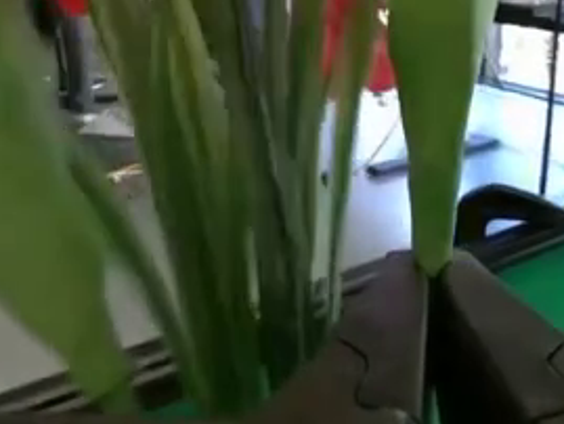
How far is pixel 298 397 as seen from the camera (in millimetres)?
64

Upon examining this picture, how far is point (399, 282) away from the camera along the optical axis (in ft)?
0.305

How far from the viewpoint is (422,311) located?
0.085 meters

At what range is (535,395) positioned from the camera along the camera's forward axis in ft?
0.204

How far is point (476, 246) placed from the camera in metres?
0.461

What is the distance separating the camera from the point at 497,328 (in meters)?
0.077

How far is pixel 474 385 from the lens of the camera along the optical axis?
2.87 inches

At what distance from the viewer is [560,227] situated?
475mm

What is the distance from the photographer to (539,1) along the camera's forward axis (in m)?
2.113
